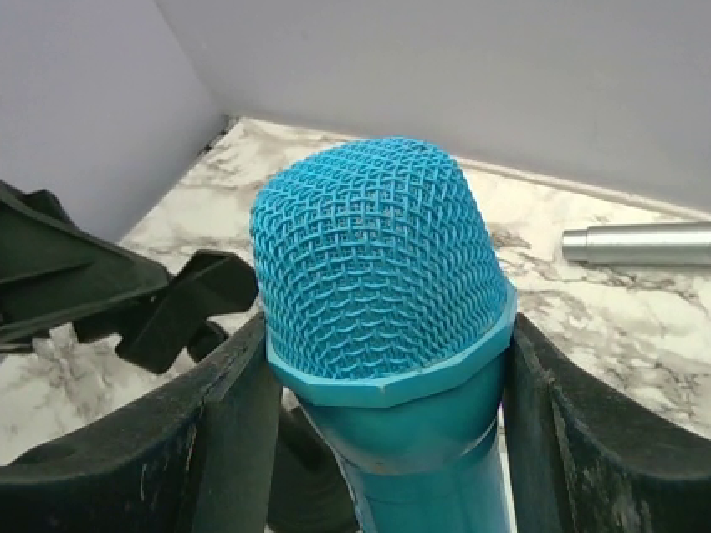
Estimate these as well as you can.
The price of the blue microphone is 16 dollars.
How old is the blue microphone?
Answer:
The photo can't show how old the microphone is.
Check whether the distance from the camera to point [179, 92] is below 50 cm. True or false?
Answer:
false
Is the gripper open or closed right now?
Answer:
The gripper is partly open, with its fingers apart on either side of the blue microphone.
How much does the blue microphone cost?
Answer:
The blue microphone costs 16 dollars.
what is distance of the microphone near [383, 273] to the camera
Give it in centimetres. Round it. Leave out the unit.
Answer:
11
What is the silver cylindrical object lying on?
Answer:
A marble-patterned surface
